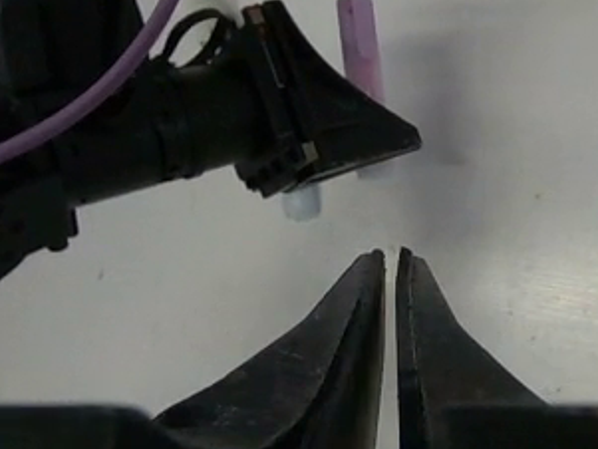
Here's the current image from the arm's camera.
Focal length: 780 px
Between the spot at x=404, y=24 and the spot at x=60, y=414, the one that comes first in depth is the spot at x=60, y=414.
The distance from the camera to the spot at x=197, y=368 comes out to 610 millimetres.
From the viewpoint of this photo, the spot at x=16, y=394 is 717 millimetres away.
